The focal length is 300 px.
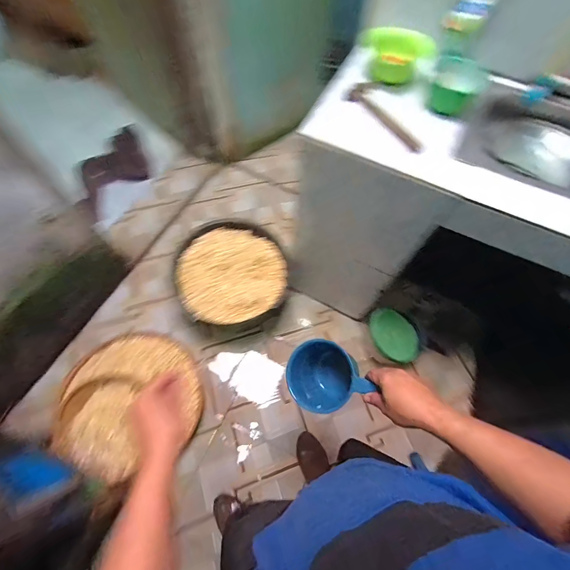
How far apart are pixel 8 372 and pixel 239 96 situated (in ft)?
5.212

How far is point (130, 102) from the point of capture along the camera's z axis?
1673mm

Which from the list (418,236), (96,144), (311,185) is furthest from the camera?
(96,144)

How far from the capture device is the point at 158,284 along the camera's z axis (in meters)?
1.489

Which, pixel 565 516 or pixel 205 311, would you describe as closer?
pixel 565 516

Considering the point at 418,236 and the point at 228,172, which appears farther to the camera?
the point at 228,172

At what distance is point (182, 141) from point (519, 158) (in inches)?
62.04

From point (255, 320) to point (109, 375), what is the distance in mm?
628

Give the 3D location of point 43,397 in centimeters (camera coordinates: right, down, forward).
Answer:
(-96.0, 44.8, 120.6)

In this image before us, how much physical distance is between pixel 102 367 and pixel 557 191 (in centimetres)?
151.1

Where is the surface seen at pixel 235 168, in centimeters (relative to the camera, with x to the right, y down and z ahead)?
(-28.8, -66.9, 174.8)

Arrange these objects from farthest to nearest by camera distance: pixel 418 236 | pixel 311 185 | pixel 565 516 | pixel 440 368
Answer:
pixel 440 368
pixel 311 185
pixel 418 236
pixel 565 516

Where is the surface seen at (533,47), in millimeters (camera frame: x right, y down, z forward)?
(642, -615, 785)

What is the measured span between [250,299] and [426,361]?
82.6cm

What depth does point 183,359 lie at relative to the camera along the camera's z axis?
1.256 meters

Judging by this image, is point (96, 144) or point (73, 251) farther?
point (96, 144)

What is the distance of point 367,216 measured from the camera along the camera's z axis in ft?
3.197

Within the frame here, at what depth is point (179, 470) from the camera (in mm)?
1117

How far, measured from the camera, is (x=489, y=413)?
4.467 feet

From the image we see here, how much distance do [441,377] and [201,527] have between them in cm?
111.9

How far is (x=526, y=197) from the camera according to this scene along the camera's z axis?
27.76 inches

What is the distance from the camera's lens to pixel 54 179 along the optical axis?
5.564 feet

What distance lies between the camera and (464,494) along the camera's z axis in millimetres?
385
